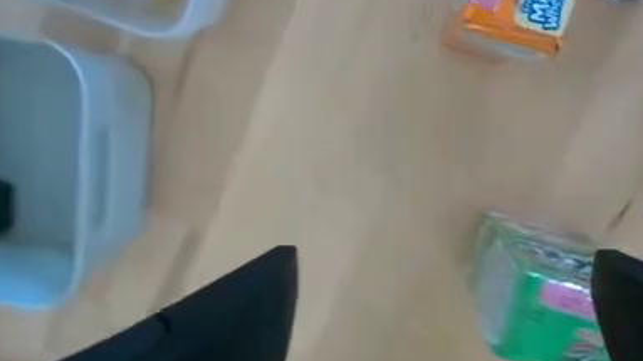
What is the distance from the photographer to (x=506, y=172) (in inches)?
12.92

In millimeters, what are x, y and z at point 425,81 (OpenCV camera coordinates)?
(64, -60, 326)

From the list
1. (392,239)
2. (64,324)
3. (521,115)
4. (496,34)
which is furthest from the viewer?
(64,324)

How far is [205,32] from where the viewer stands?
342mm

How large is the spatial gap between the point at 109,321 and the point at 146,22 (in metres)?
0.20

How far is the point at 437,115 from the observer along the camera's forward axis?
1.078 feet

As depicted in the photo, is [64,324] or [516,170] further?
[64,324]

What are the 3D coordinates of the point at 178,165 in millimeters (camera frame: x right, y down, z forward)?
(-90, -10, 362)

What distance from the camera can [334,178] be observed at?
1.138ft

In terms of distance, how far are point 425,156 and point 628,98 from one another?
129 millimetres

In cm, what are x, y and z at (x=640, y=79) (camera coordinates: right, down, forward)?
(19.2, -6.1, 30.4)

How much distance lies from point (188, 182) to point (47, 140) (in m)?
0.09

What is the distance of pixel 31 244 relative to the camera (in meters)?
0.38

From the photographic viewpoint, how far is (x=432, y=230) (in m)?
0.34

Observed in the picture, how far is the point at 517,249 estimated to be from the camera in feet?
0.83

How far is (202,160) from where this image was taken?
14.11 inches

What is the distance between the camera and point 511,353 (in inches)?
8.82

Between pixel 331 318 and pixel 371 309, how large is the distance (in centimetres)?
2.8

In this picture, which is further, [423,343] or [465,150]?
[423,343]

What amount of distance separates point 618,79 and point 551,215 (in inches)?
3.64

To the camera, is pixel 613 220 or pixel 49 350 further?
pixel 49 350

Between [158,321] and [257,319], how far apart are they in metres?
0.02

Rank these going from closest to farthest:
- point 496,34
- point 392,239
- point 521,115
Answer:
point 496,34, point 521,115, point 392,239
